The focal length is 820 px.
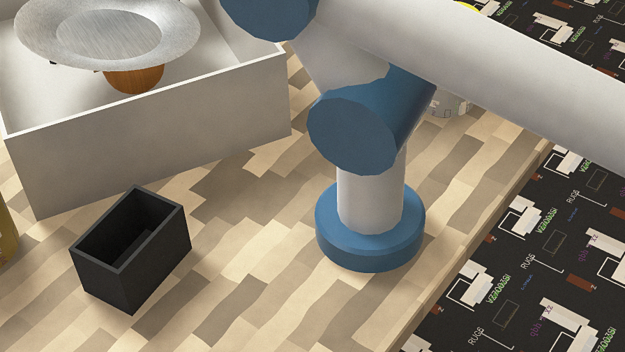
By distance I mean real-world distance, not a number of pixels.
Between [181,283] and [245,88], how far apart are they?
22.1cm

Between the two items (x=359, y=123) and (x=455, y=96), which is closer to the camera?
(x=359, y=123)

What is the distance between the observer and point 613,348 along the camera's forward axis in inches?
66.56

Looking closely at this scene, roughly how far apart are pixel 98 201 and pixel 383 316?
0.341m

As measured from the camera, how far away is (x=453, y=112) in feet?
3.154

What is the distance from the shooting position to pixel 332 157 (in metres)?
0.730

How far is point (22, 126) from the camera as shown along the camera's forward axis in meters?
0.985

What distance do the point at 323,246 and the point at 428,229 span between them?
115 mm

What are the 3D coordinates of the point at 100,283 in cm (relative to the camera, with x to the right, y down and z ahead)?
(-20.2, 10.2, 77.9)

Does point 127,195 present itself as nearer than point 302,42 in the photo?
No

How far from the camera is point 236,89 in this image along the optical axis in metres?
0.881

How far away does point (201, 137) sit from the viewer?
2.967ft

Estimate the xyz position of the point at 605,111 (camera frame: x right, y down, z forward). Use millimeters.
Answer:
(222, -49, 623)

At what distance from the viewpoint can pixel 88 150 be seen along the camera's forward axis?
2.783 ft

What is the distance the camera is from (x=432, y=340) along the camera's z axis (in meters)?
1.718

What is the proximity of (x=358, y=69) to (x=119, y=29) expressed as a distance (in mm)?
400

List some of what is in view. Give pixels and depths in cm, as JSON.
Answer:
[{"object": "plate", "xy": [107, 32], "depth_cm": 95.9}, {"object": "bin", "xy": [123, 241], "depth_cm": 83.6}]
